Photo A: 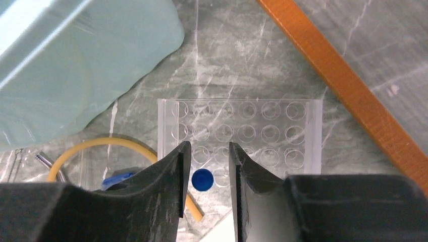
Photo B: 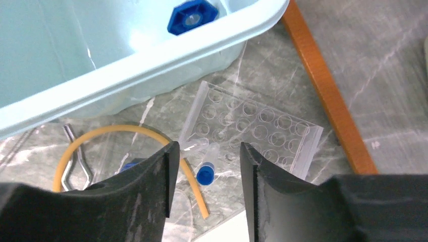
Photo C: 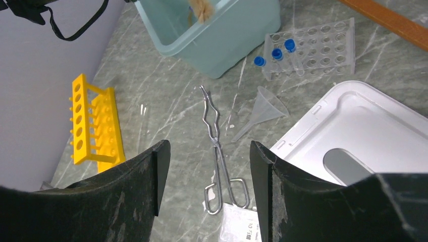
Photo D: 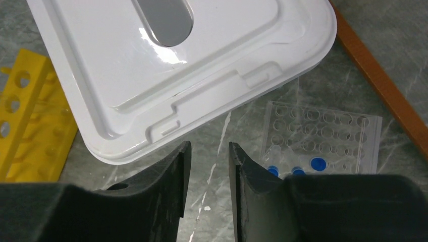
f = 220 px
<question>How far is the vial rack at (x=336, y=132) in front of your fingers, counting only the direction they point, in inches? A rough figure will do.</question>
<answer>4 in</answer>
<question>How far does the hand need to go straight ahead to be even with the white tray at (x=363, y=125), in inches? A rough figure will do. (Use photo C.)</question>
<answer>4 in</answer>
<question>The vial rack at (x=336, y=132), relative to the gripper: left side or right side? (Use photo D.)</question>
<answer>Right</answer>
